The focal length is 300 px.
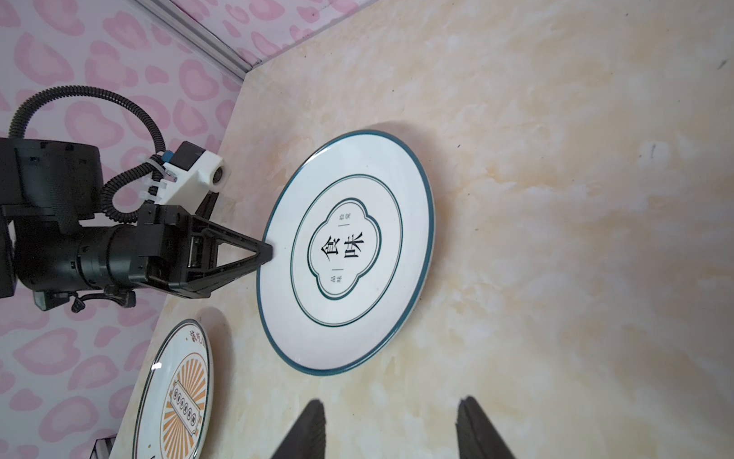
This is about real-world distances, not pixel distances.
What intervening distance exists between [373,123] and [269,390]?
0.887 feet

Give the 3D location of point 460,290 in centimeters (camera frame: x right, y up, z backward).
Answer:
(6.4, -3.9, -20.0)

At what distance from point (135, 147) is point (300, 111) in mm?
368

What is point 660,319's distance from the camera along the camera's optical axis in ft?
0.43

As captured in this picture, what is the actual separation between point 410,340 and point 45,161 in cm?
31.9

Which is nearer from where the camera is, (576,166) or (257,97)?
(576,166)

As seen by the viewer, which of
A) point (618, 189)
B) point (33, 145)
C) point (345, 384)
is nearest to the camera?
point (618, 189)

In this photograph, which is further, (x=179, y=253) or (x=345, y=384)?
(x=179, y=253)

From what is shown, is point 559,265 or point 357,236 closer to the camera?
point 559,265

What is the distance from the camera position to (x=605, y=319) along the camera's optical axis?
0.14m

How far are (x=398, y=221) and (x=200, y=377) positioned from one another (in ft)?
1.06

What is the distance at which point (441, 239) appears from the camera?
0.730ft

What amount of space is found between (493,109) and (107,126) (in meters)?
0.65

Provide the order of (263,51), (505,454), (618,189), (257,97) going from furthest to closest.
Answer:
1. (263,51)
2. (257,97)
3. (618,189)
4. (505,454)

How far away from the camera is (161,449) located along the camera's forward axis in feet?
1.29

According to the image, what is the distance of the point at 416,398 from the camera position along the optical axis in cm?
19.8

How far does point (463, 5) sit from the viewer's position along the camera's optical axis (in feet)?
0.92

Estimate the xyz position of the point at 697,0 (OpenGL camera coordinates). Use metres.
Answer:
(0.182, 0.118, -0.160)

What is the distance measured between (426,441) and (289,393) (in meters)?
0.15

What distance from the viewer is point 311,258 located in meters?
0.31

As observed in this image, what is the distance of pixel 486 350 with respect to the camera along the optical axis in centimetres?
17.8

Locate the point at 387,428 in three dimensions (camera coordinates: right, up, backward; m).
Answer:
(0.015, -0.130, -0.205)

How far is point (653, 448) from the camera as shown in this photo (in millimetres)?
119
